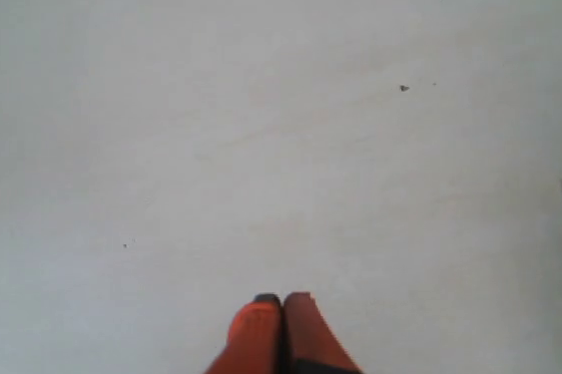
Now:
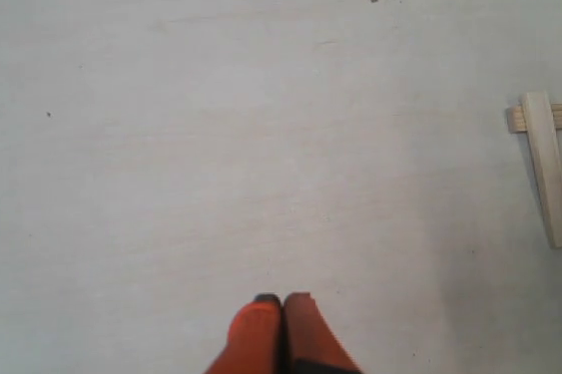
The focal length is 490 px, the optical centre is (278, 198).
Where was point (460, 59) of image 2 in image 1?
[506, 132]
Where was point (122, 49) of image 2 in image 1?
[173, 180]
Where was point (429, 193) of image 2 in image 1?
[473, 281]
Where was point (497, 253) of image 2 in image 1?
[557, 340]
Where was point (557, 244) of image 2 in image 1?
out of view
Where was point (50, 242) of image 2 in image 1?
[126, 351]
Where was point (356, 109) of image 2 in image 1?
[389, 202]
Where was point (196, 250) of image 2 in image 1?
hidden
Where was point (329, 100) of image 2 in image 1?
[361, 197]
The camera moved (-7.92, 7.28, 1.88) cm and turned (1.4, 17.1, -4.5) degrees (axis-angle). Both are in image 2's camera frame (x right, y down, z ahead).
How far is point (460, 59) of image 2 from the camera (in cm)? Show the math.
Same point in image 1: (506, 132)
Lens distortion: small
Corrected for the turn = (506, 132) rotated by (-1.4, -17.1, 4.5) degrees = (349, 160)
Parallax in x = 349 - 460 = -111 px
Pixels from centre = 349 - 278 = 71 px
Depth = (focal length × move right - pixels from centre × move ahead) / parallax = (490 × (-7.92) - 71 × 1.88) / (-111) = (-3880.8 - 133.48) / (-111) = -4014.28 / (-111) = 36.2 cm
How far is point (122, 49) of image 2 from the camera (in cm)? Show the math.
Same point in image 1: (173, 180)
Lens distortion: small
Corrected for the turn = (173, 180) rotated by (-1.4, -17.1, 4.5) degrees = (6, 175)
Parallax in y = 175 - 49 = 126 px
Pixels from centre = 175 - 198 = -23 px
Depth = (focal length × move down - pixels from centre × move ahead) / parallax = (490 × 7.28 - (-23) × 1.88) / 126 = (3567.2 - (-43.24)) / 126 = 3610.44 / 126 = 28.7 cm
